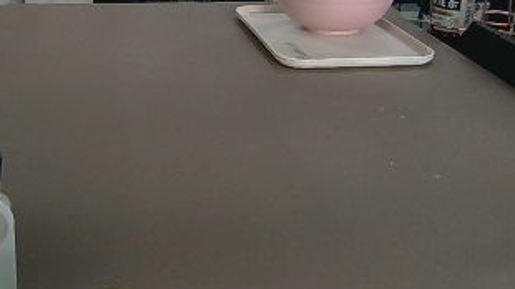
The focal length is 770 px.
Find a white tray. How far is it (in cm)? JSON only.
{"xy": [382, 45], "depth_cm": 110.4}
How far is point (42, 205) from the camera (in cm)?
65.6
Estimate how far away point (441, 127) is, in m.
0.828
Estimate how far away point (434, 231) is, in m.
0.618
